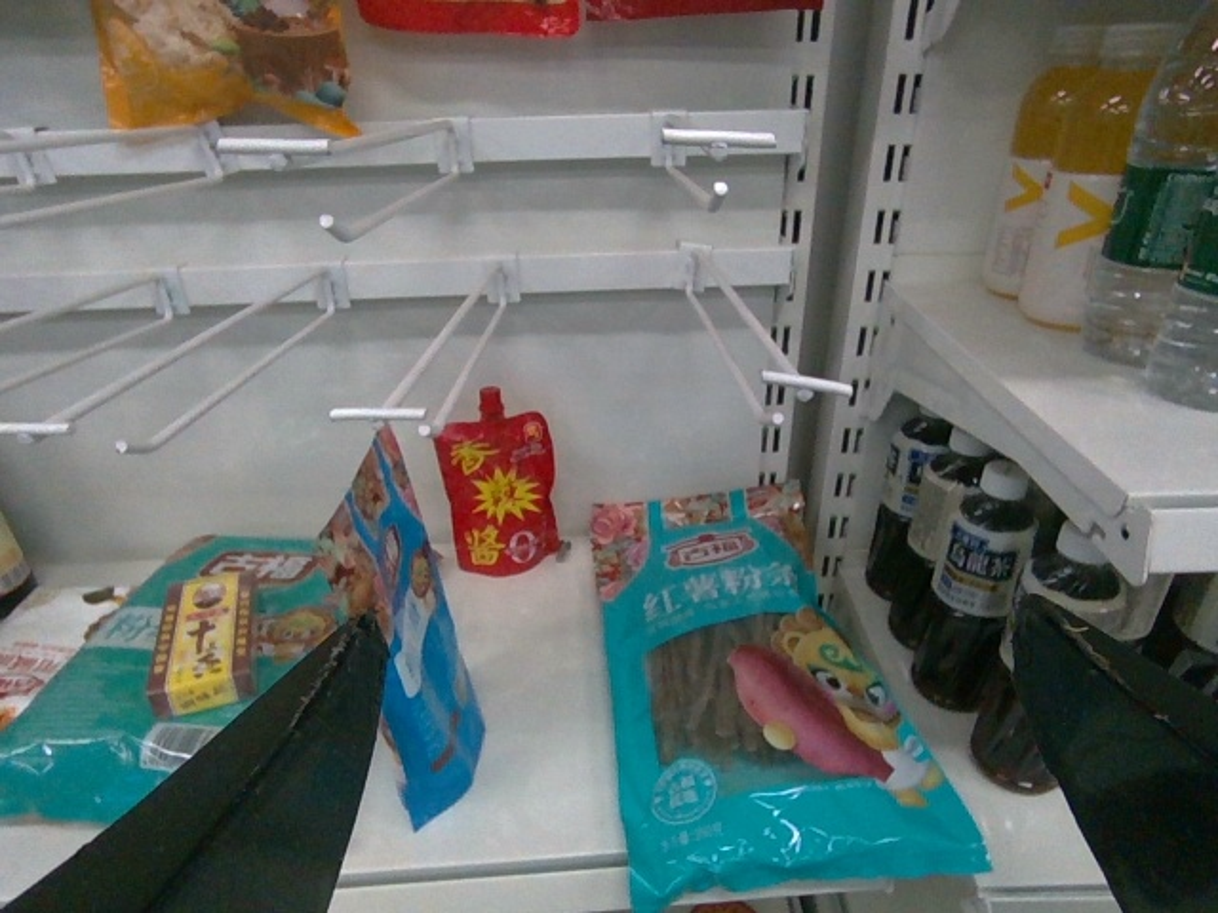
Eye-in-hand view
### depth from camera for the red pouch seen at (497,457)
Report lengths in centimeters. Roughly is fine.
65 cm

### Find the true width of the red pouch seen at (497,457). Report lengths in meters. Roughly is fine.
0.09 m

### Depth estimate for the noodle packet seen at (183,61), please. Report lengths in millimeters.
483 mm

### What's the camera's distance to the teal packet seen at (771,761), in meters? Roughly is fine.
0.46 m

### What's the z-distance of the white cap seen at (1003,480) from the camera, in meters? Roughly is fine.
0.53 m

